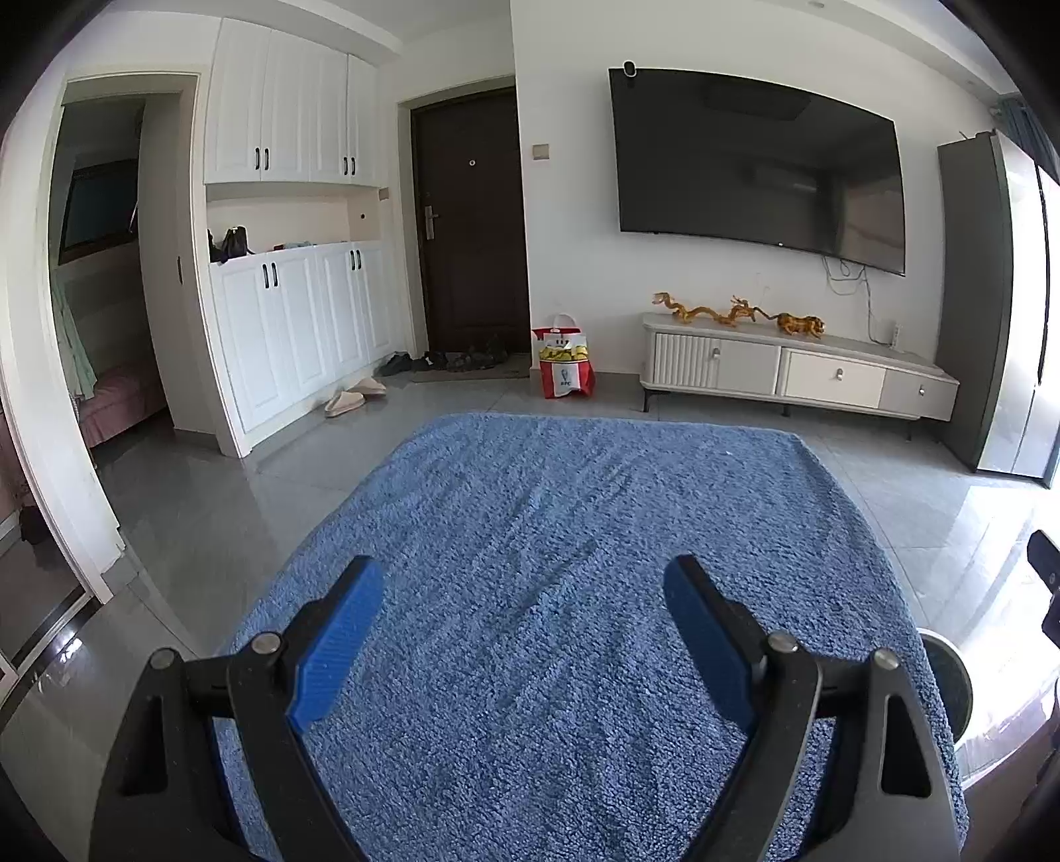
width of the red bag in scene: 0.237 meters
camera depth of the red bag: 1.825 meters
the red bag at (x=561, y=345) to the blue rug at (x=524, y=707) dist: 1.731 meters
